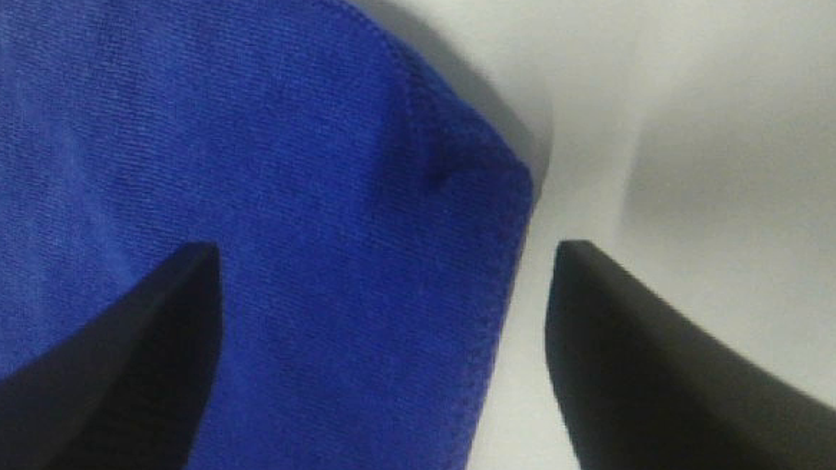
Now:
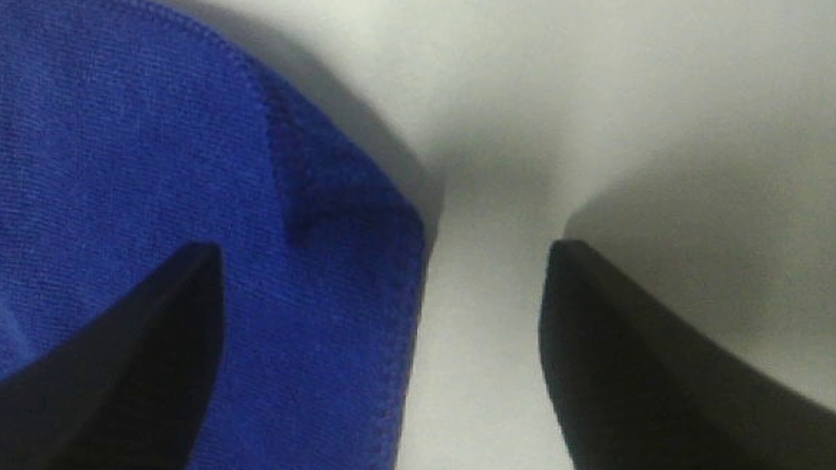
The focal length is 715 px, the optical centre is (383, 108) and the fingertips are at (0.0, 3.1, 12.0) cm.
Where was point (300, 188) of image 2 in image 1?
[438, 143]
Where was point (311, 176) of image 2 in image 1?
[448, 134]
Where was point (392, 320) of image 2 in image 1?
[494, 268]
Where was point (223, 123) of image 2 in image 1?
[345, 89]
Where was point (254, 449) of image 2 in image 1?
[351, 384]
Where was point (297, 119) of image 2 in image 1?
[431, 85]
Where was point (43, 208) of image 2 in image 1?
[161, 161]
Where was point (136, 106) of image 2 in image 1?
[263, 71]
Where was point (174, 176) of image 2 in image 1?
[293, 135]
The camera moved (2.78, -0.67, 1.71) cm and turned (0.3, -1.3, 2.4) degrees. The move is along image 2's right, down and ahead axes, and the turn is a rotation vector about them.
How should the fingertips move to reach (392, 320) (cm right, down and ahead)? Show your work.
Match in image 1: (494, 268)
Lens distortion: small
Without the rotation = (494, 268) rotated by (-0.3, 1.3, -2.4) degrees = (518, 267)
Shift in x = 518 - 392 = 126 px
Pixels from centre = 518 - 383 = 135 px
Depth = (focal length × move right - pixels from centre × move ahead) / shift = (715 × 2.78 - 135 × 1.71) / 126 = (1987.7 - 230.85) / 126 = 1756.85 / 126 = 13.9 cm
Right of the camera = (x - centre x) × depth / focal length = (392 - 383) × 13.9 / 715 = 0.2 cm
Down from the camera = (y - centre y) × depth / focal length = (320 - 108) × 13.9 / 715 = 4.1 cm
Offset = (right, down, depth) - fingertips = (0.2, 4.1, 13.9) - (0.0, 3.1, 12.0) = (0.2, 1.0, 1.9) cm
Between the fingers? maybe
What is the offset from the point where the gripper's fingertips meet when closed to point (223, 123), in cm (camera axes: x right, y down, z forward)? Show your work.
Match in image 1: (345, 89)
Lens distortion: small
Without the rotation = (345, 89) rotated by (-0.3, 1.3, -2.4) degrees = (361, 94)
Shift in x = 361 - 223 = 138 px
Pixels from centre = 361 - 383 = -22 px
Depth = (focal length × move right - pixels from centre × move ahead) / shift = (715 × 2.78 - (-22) × 1.71) / 138 = (1987.7 - (-37.62)) / 138 = 2025.32 / 138 = 14.7 cm
Right of the camera = (x - centre x) × depth / focal length = (223 - 383) × 14.7 / 715 = -3.3 cm
Down from the camera = (y - centre y) × depth / focal length = (123 - 108) × 14.7 / 715 = 0.3 cm
Offset = (right, down, depth) - fingertips = (-3.3, 0.3, 14.7) - (0.0, 3.1, 12.0) = (-3.3, -2.8, 2.7) cm
Between the fingers? no
